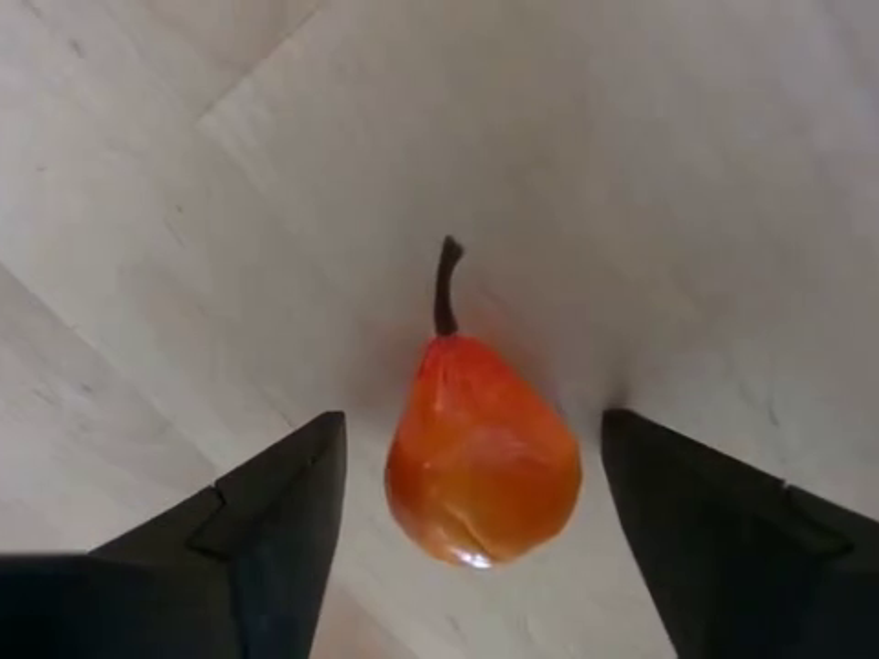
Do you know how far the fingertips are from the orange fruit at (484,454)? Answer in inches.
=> Estimated at 1.0in.
